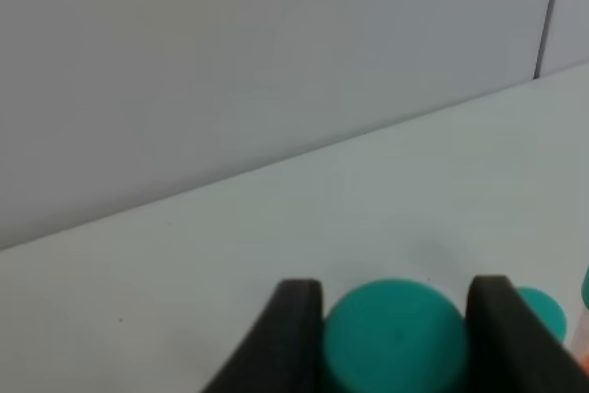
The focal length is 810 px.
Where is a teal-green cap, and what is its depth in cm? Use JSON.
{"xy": [395, 340], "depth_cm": 10.5}
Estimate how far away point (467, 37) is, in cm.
46.2
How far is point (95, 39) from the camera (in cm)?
34.7
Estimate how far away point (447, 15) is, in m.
0.442
